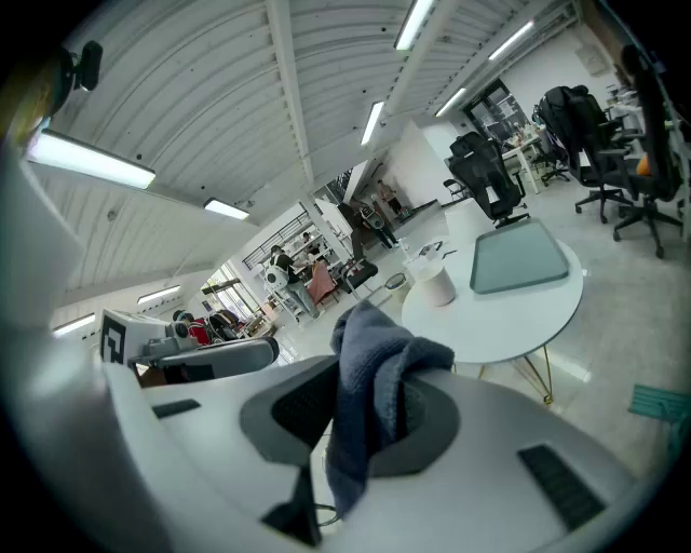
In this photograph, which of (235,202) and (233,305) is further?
(233,305)

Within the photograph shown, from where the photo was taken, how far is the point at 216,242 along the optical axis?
120.02 inches

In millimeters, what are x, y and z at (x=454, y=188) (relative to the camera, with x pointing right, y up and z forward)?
(2752, 2297, 3635)

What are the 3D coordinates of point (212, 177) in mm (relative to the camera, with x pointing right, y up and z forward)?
(-2021, 1411, 1738)

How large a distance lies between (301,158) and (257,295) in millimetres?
3664

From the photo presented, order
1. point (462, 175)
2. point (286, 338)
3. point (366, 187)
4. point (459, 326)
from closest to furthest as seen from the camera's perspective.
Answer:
1. point (459, 326)
2. point (462, 175)
3. point (286, 338)
4. point (366, 187)

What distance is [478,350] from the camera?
0.737 feet

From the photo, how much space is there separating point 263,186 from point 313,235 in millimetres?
1719

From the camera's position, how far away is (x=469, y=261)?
0.467m

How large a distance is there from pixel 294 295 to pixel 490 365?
3.307m

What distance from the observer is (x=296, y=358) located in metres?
2.158

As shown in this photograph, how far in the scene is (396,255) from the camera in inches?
140.96

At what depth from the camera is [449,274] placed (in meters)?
0.487

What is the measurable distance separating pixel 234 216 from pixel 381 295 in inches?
112.70

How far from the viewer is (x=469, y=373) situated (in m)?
0.215

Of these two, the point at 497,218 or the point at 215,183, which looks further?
the point at 215,183

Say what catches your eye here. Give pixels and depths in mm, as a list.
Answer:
- cloth (371,372): 77 mm

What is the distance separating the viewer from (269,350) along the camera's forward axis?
0.117 meters
